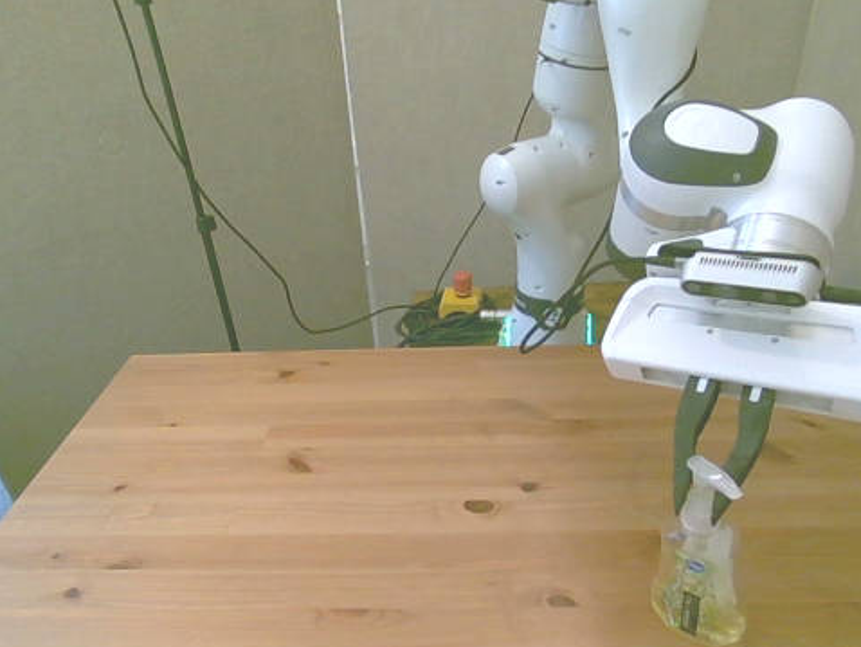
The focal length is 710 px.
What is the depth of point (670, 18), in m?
0.65
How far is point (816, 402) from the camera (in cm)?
49.6
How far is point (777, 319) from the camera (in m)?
0.51
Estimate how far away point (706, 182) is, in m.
0.53
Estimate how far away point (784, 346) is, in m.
0.49
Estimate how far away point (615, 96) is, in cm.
69.2
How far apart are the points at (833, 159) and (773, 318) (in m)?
0.13
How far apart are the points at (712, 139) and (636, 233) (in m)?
0.10
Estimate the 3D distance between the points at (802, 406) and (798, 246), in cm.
11.4
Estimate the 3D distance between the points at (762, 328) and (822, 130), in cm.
16.7
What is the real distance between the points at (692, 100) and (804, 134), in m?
0.09
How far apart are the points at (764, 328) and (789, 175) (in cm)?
12.0
